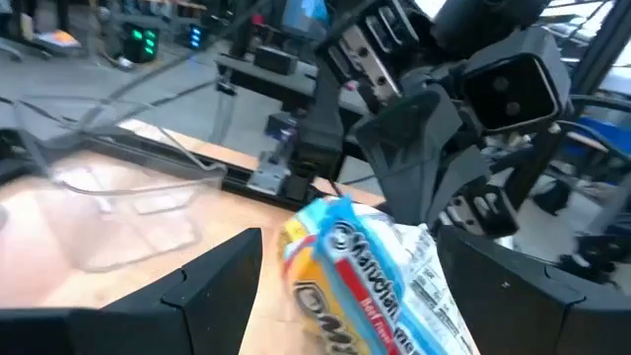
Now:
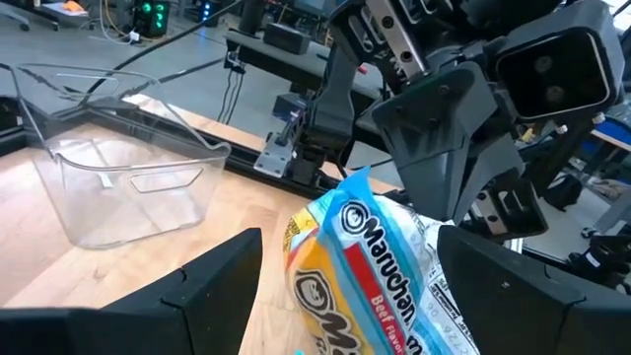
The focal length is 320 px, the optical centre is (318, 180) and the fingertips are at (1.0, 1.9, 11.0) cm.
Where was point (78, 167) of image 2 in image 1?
[80, 192]
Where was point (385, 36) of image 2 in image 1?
[362, 64]
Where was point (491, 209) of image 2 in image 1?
[468, 214]
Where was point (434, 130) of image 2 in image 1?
[409, 145]
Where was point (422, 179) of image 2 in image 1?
[399, 189]
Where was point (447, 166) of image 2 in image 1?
[420, 176]
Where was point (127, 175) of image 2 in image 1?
[126, 198]
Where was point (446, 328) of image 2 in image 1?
[426, 318]
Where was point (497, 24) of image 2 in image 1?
[462, 47]
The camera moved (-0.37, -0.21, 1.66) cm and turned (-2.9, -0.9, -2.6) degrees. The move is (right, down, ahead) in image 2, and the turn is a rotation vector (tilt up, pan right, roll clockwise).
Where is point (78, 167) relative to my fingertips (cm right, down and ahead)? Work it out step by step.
In image 1: (80, 192)
Lens distortion: small
Corrected for the turn = (80, 192) rotated by (2.9, 0.9, 2.6) degrees = (88, 165)
Parallax in x = 88 − 78 = 10 px
Pixels from centre = 88 − 318 = -230 px
Depth = (focal length × move right − pixels from centre × move ahead) / parallax = (320 × (-0.37) − (-230) × 1.66) / 10 = (-118.4 − (-381.8)) / 10 = 263.4 / 10 = 26.3 cm
Right of the camera ≈ -19.9 cm
Down from the camera ≈ -1.1 cm
From the fingertips = (right, down, depth) − fingertips = (-19.9, -1.1, 26.3) − (1.0, 1.9, 11.0) = (-20.9, -3.0, 15.3) cm
Would the fingertips close on that exact spot? no
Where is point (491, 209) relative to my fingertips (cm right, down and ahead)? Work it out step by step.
In image 1: (468, 214)
Lens distortion: small
Corrected for the turn = (468, 214) rotated by (2.9, 0.9, 2.6) degrees = (472, 205)
Parallax in x = 472 − 491 = -19 px
Pixels from centre = 472 − 318 = 154 px
Depth = (focal length × move right − pixels from centre × move ahead) / parallax = (320 × (-0.37) − 154 × 1.66) / (-19) = (-118.4 − 255.64) / (-19) = -374.04 / (-19) = 19.7 cm
Right of the camera ≈ 10.8 cm
Down from the camera ≈ 1.8 cm
From the fingertips = (right, down, depth) − fingertips = (10.8, 1.8, 19.7) − (1.0, 1.9, 11.0) = (9.8, -0.1, 8.7) cm
Would the fingertips close on that exact spot? no
